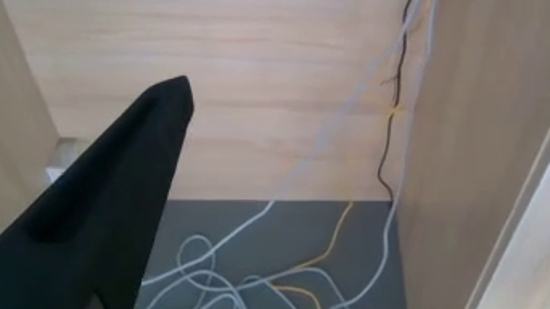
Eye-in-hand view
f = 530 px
1. What's the additional depth of the spot at [200, 251] compared with the spot at [10, 92] (meters)? Just the number.
0.247
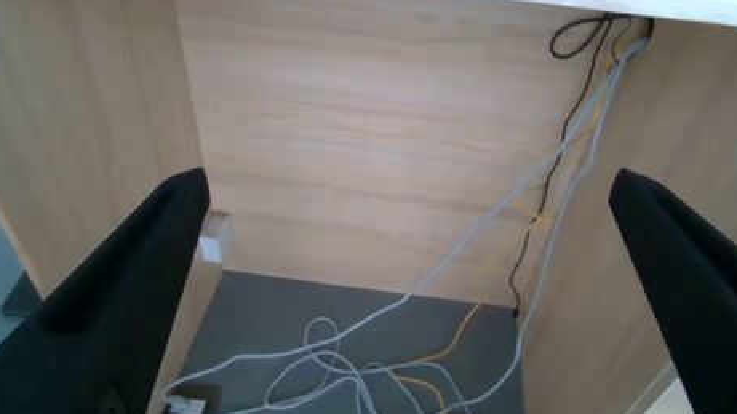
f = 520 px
2. What's the additional depth of the spot at [251, 405] compared with the spot at [542, 125] (meters)? Just the number.
0.157
